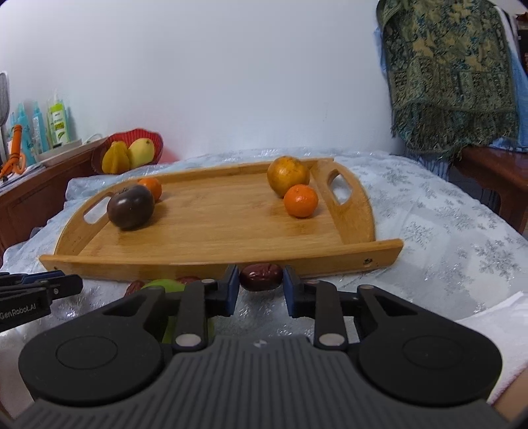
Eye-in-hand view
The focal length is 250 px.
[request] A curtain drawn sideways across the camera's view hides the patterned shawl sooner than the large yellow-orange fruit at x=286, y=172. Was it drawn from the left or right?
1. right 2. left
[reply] 1
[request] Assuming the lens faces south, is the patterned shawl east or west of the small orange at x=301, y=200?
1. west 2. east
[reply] 1
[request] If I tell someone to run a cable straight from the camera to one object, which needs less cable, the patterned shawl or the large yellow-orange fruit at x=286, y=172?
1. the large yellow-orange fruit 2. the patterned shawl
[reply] 1
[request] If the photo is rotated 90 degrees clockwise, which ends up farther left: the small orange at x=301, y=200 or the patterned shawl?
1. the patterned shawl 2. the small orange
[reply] 2
